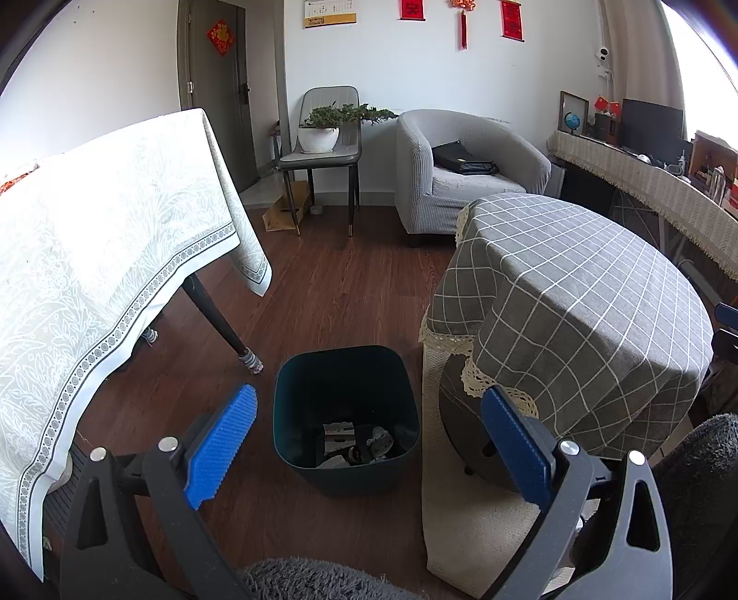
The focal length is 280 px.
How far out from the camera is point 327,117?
1.123 m

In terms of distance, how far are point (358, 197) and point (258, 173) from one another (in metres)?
1.556

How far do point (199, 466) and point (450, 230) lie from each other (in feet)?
4.269

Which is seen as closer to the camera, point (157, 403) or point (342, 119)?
point (157, 403)

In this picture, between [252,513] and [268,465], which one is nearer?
[252,513]

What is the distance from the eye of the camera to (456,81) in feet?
4.033

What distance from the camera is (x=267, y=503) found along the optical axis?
504 mm

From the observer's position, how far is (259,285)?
604 mm

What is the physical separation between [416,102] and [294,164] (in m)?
0.831

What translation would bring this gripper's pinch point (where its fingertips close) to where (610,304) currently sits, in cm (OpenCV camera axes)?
(26.5, -3.6, 9.4)

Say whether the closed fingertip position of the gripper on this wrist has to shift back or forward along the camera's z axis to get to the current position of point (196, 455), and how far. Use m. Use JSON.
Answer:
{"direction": "back", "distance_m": 0.067}

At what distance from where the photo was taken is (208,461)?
6.8 cm

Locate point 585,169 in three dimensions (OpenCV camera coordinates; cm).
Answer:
(119.6, -74.7, 106.9)

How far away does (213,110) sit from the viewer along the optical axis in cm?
168.6

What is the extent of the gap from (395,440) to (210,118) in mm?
2528

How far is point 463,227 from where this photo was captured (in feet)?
1.576

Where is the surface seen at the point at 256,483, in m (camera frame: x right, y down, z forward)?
(-0.263, 0.423, 0.540)

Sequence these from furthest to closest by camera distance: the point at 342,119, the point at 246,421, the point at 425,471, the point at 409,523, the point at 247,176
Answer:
1. the point at 247,176
2. the point at 342,119
3. the point at 425,471
4. the point at 409,523
5. the point at 246,421

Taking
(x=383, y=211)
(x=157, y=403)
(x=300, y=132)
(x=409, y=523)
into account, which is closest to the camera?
(x=409, y=523)

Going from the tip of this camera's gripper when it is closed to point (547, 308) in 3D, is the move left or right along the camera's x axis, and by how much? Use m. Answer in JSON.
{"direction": "right", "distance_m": 0.174}

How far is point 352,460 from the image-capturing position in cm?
56.5

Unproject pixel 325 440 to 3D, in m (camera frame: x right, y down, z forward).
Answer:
(-0.100, 0.329, 0.634)

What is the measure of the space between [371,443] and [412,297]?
23.88 inches

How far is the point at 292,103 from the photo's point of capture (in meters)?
1.406

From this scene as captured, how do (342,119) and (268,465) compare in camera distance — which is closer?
(268,465)

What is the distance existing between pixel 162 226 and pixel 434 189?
103.5 cm

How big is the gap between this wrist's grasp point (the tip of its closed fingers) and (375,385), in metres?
0.466
